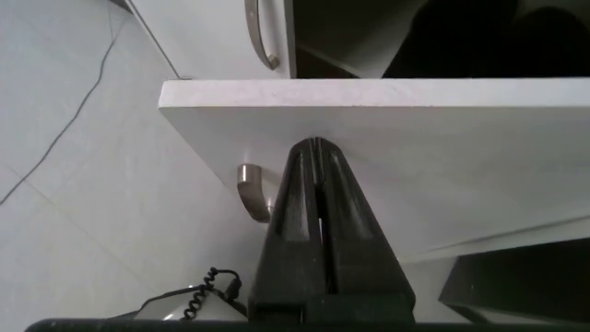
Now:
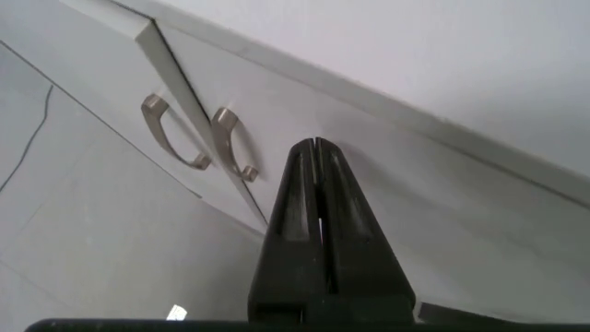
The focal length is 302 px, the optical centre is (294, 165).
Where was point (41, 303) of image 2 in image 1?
[83, 245]
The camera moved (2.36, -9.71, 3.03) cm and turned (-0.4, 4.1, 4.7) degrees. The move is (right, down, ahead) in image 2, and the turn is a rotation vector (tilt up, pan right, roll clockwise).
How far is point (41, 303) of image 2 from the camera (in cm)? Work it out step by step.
Match in image 1: (83, 245)
Lens distortion: small
Without the rotation = (83, 245) rotated by (0.4, -4.1, -4.7) degrees = (57, 266)
Disparity in y = 266 - 303 = -37 px
Pixels from centre = 266 - 165 = 101 px
Depth = (focal length · move down - pixels from centre · move ahead) / disparity = (302 · (-9.71) - 101 · 3.03) / (-37) = (-2932.42 - 306.03) / (-37) = -3238.45 / (-37) = 87.5 cm
